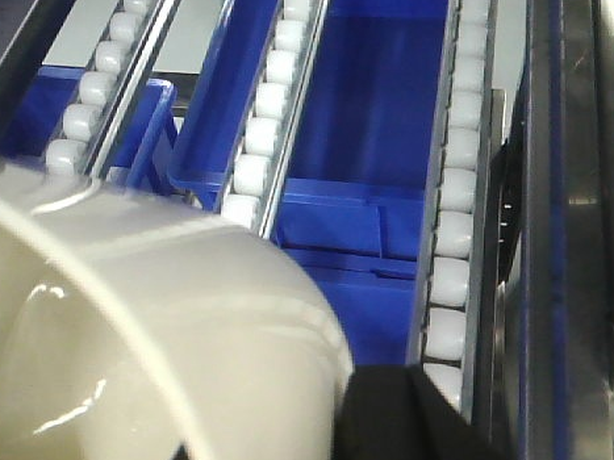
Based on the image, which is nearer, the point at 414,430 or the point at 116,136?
the point at 414,430

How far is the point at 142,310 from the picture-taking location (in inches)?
2.84

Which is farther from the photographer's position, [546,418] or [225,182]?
[225,182]

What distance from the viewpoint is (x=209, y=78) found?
2.705 feet

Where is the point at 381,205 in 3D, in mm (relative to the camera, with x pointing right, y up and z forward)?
(83, 27, 720)

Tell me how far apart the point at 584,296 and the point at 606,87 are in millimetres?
175

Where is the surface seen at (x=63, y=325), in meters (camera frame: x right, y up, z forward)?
(-0.059, -0.023, 0.161)

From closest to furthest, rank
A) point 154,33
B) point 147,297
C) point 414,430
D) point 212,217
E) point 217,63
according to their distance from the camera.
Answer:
point 147,297
point 414,430
point 212,217
point 154,33
point 217,63

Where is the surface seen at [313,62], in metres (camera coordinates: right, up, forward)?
(0.006, 0.141, 0.552)

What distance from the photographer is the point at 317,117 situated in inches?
36.00

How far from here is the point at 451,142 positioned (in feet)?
1.537

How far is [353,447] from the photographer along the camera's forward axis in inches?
3.75

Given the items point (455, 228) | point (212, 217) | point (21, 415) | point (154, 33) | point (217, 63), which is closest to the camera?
point (212, 217)

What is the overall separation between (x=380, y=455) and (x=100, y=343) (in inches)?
3.60

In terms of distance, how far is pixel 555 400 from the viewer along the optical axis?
34.6cm

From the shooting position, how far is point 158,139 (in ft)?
3.364

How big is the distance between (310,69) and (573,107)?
0.213 meters

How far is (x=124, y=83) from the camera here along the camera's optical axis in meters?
0.541

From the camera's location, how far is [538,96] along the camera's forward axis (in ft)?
1.554

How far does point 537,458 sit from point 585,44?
0.973 ft

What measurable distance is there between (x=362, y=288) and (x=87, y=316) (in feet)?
2.225

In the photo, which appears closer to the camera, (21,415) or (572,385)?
(21,415)
